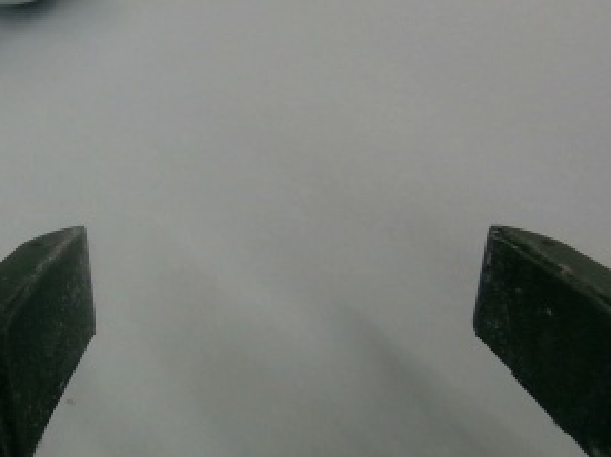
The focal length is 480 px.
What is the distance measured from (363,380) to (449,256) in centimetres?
4.6

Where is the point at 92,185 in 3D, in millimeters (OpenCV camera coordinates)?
(-69, -14, 149)

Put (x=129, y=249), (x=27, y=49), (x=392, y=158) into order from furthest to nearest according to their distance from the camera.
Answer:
1. (x=27, y=49)
2. (x=392, y=158)
3. (x=129, y=249)

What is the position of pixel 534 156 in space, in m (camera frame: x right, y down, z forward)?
(0.074, -0.024, 0.168)

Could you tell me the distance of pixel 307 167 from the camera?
15.9 centimetres

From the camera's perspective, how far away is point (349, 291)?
13.4 cm

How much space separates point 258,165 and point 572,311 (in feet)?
0.34

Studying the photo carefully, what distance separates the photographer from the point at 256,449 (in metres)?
0.11

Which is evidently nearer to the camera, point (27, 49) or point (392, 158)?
point (392, 158)

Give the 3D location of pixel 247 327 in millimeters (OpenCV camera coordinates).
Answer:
(-15, 26, 125)

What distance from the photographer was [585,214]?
0.509ft

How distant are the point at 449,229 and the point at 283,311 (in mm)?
56

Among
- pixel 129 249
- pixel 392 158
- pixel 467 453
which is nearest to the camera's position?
pixel 467 453

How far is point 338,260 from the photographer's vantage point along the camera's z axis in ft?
0.46

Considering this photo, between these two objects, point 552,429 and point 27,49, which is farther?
point 27,49

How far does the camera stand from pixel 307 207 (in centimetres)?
14.9

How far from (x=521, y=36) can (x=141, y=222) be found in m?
0.17

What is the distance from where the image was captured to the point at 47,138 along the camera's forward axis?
0.16 metres

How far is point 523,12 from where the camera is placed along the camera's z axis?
0.22 meters

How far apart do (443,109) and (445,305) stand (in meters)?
0.08

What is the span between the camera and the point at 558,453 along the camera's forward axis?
0.11m

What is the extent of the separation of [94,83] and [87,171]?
47mm

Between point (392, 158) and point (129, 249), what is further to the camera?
point (392, 158)
